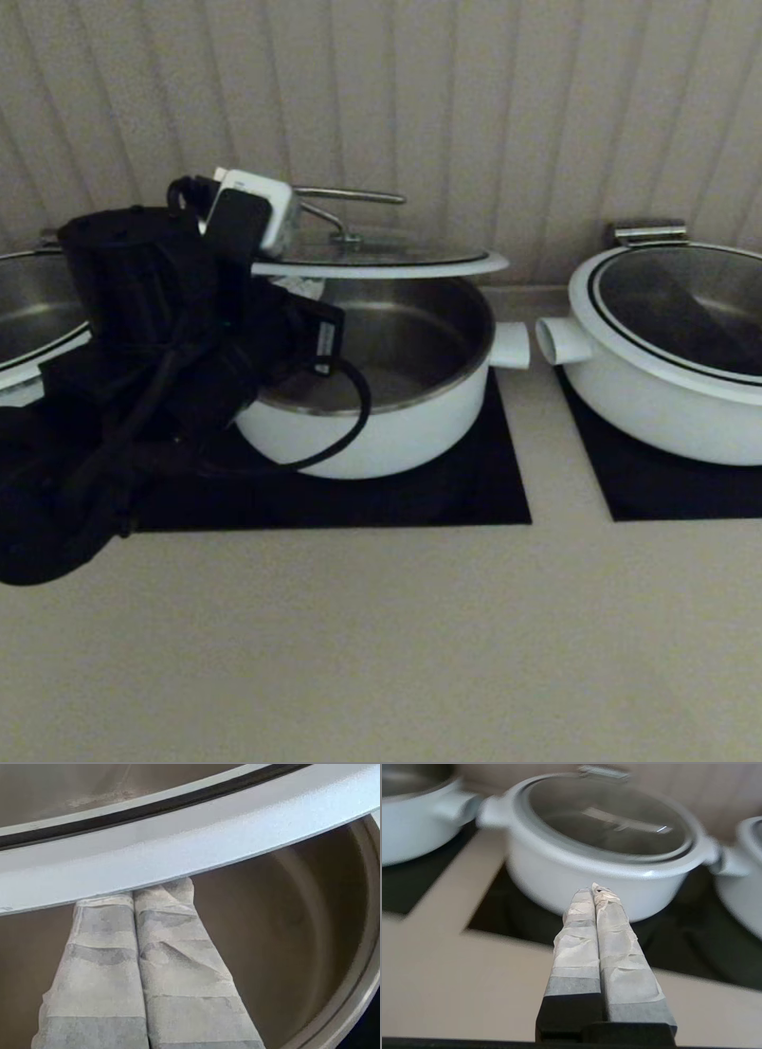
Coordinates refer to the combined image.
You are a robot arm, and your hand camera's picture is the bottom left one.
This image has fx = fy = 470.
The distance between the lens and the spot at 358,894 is 29.3 cm.
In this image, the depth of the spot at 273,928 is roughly 34.1 cm.
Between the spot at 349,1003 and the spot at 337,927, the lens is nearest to the spot at 349,1003.
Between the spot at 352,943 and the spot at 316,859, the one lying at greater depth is the spot at 316,859.
